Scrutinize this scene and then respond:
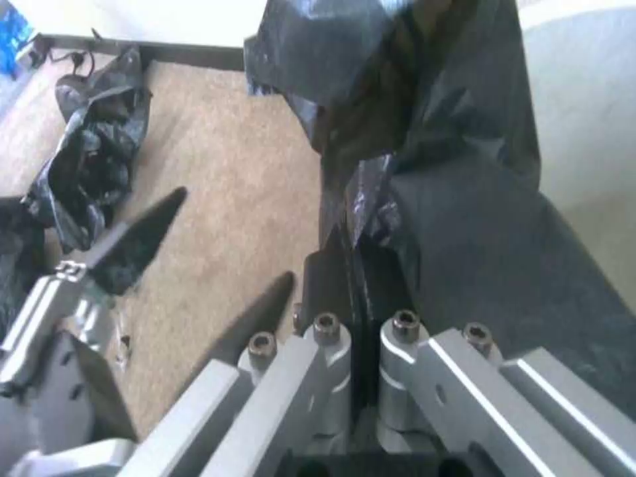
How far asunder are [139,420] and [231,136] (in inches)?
17.82

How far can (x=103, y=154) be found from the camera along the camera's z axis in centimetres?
73.4

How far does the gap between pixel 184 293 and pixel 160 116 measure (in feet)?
1.411

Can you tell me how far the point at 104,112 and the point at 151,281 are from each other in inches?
12.88

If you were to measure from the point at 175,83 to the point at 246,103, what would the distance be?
27.9cm

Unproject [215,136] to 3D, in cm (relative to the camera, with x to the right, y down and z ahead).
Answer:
(-23.2, -17.6, 73.7)

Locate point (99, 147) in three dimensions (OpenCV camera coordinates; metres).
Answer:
(-0.490, -0.155, 0.723)

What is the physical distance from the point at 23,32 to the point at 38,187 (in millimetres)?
1285

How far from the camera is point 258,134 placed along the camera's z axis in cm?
68.7

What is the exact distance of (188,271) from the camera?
24.71 inches

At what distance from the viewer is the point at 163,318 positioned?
2.005 ft

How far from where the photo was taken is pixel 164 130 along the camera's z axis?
822mm

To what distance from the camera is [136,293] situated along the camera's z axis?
2.163ft

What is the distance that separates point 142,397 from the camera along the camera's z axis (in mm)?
570

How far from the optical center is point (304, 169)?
612 millimetres

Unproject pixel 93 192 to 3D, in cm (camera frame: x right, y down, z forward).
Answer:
(-50.6, -7.9, 72.6)

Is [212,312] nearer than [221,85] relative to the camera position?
Yes

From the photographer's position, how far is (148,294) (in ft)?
2.129

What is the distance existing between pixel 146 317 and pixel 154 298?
30mm
